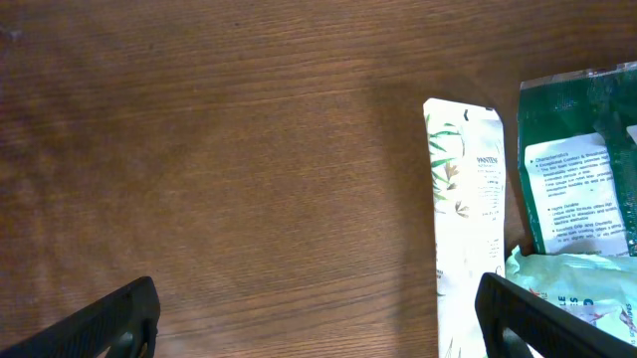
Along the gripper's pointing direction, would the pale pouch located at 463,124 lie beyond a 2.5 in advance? Yes.
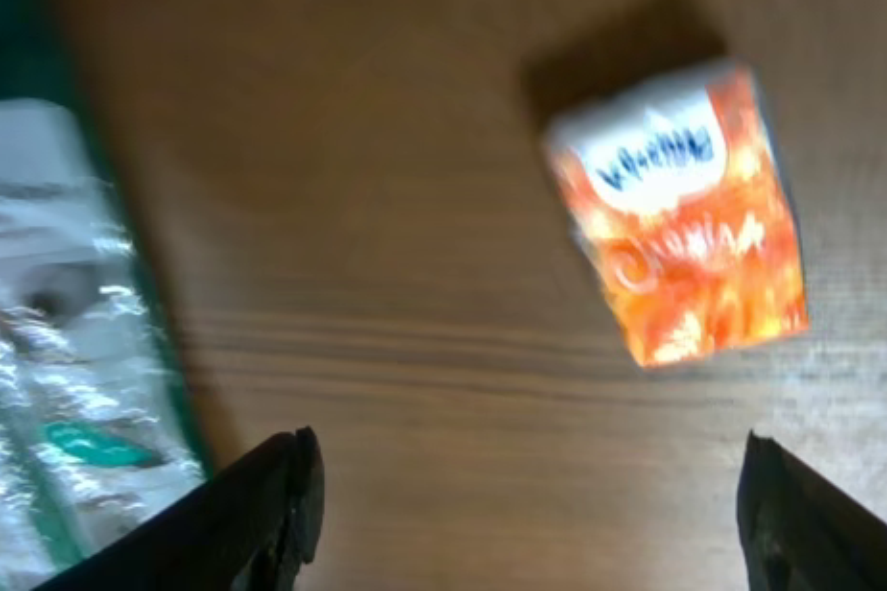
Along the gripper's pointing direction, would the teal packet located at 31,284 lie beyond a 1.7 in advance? Yes.
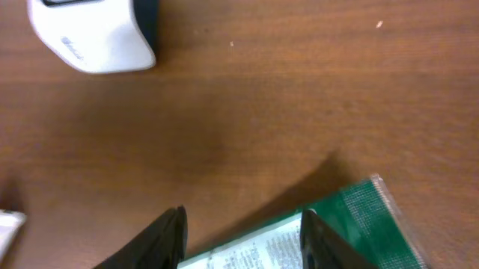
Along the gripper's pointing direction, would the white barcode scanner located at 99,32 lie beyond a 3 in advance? Yes.
